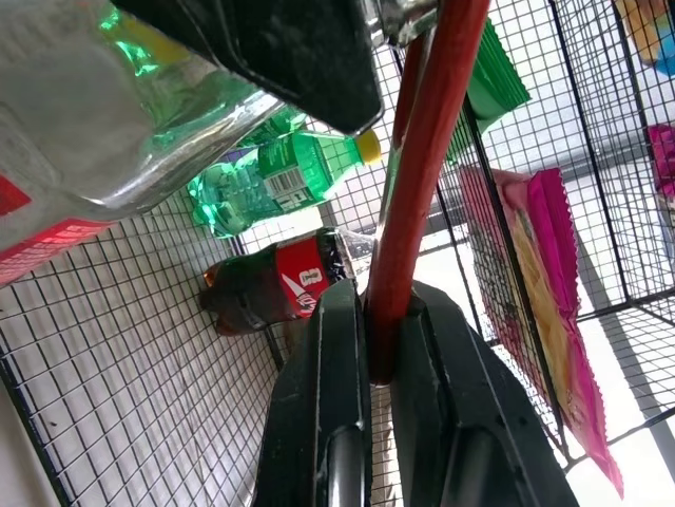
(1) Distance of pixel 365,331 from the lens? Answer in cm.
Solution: Approximately 8.0 cm.
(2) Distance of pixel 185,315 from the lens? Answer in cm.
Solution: Approximately 29.1 cm.
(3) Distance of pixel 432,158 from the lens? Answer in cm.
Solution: Approximately 6.6 cm.
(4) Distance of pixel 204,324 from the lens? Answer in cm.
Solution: Approximately 31.2 cm.
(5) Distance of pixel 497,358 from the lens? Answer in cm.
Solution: Approximately 6.9 cm.
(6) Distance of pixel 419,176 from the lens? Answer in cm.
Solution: Approximately 6.7 cm.
